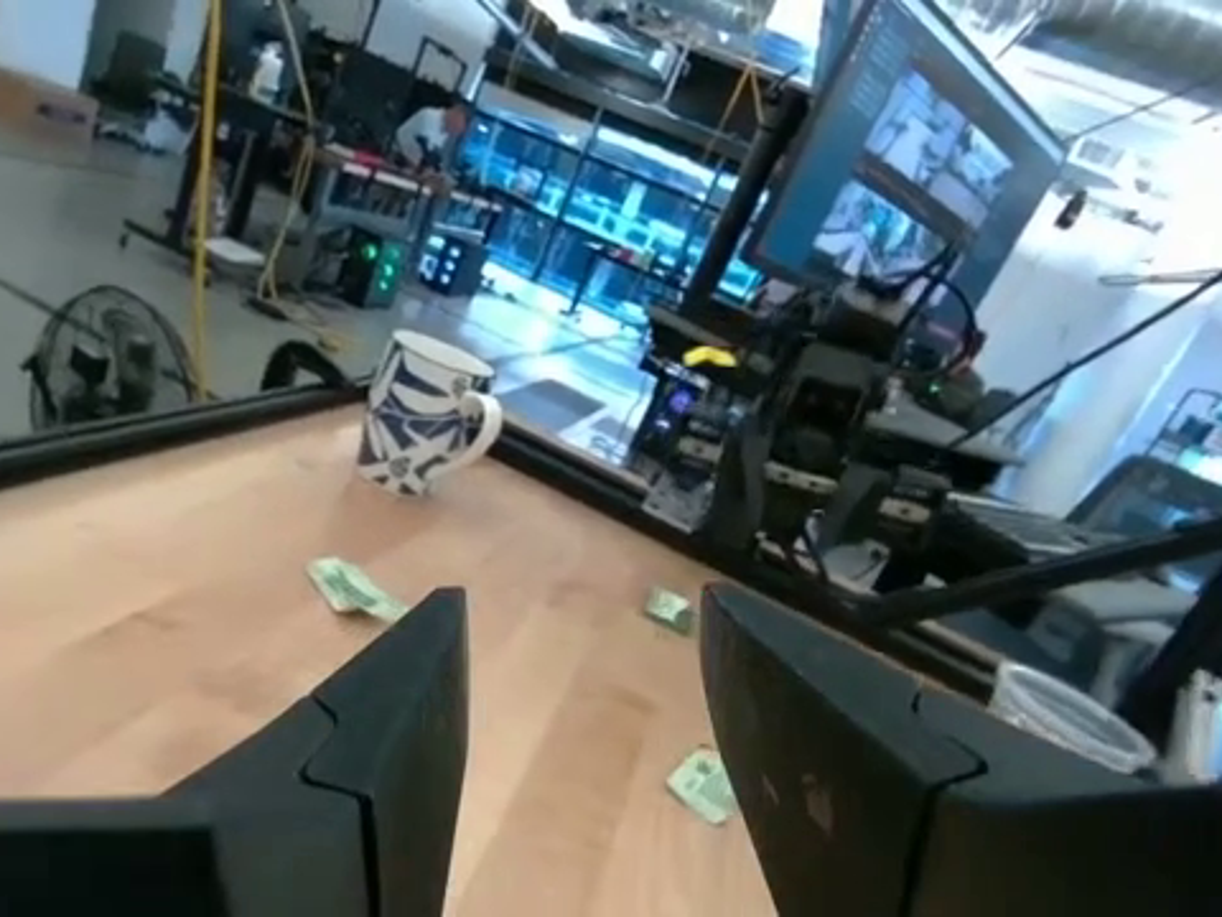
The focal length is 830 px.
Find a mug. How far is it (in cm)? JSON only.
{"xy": [431, 429], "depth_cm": 60.2}
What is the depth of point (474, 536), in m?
0.608
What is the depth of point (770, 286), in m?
1.204
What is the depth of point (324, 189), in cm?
415.1
